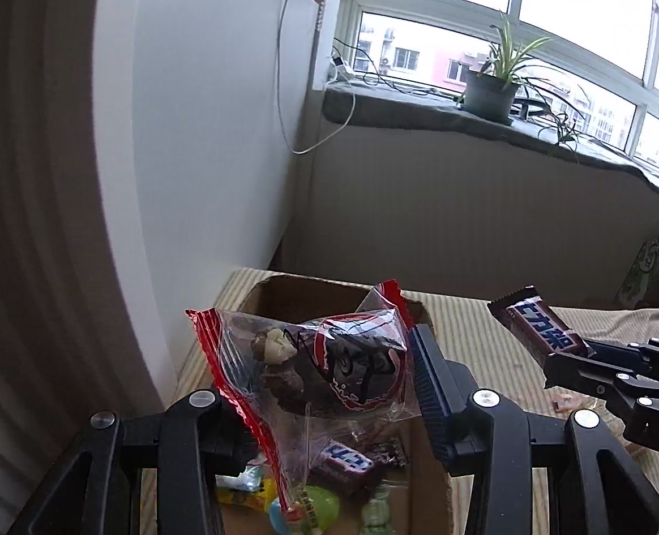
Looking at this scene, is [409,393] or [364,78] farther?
[364,78]

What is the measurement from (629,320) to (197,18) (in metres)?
0.71

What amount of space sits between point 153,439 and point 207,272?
30.4 cm

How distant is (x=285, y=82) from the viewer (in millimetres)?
504

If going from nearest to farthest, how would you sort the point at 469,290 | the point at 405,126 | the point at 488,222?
the point at 405,126, the point at 488,222, the point at 469,290

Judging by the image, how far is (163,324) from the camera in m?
0.26

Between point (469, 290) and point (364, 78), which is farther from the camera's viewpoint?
point (364, 78)

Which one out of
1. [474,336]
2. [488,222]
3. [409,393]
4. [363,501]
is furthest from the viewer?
[488,222]

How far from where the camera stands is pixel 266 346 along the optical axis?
0.297ft

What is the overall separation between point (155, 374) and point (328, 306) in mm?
180

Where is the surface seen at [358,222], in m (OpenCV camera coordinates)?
(0.072, -0.111, 0.855)

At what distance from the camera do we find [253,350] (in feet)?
0.29

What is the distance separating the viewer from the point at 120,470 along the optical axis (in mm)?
57

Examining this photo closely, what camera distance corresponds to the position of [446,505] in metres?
0.17

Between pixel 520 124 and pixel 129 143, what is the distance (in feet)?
3.06

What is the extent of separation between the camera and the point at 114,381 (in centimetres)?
24.8

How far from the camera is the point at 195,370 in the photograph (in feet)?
1.00

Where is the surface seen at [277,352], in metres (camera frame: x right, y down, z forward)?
(-0.014, 0.023, 0.091)

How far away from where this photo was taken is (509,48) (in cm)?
64.4

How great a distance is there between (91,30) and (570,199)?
983 millimetres

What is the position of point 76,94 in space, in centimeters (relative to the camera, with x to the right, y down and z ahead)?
(-12.0, -7.8, 11.7)

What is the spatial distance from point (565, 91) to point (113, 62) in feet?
5.92

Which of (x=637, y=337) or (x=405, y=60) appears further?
(x=405, y=60)
